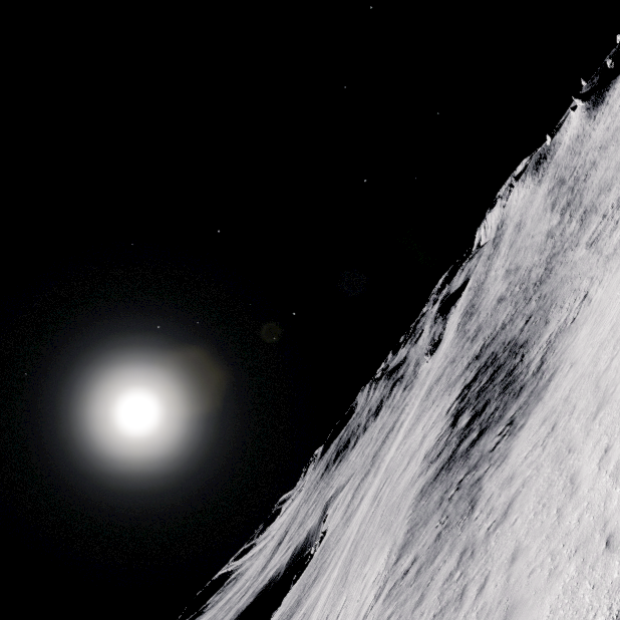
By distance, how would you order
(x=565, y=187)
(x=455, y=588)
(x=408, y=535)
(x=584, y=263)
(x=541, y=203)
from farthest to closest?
(x=541, y=203), (x=565, y=187), (x=584, y=263), (x=408, y=535), (x=455, y=588)

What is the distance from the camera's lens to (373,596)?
50.9 ft

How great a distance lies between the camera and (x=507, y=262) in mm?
73122

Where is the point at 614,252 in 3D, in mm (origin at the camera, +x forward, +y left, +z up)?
(20455, -19197, 3611)

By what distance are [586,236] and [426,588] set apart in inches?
1386

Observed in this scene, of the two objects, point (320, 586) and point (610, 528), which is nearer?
point (610, 528)

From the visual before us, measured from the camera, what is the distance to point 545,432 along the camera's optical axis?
36.3 feet

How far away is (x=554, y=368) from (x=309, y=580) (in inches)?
2515

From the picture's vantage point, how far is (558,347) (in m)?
18.1

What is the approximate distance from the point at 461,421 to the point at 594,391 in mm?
15253

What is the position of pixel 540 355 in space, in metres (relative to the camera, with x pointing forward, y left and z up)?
(20.11, -14.33, -2.86)

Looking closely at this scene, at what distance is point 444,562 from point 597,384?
291 inches

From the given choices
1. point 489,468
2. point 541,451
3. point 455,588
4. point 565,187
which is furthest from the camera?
point 565,187

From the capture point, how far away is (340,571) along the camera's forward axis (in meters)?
31.4

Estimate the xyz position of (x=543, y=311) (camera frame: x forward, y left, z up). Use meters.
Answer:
(27.71, -20.00, -0.16)

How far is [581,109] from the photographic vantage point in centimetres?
7042

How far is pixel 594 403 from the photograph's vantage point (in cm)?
872

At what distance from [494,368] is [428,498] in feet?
47.8

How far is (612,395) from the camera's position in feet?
26.1

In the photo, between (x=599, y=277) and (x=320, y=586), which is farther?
(x=320, y=586)

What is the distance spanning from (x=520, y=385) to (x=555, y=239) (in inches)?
1387

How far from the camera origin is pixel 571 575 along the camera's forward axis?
5092 mm
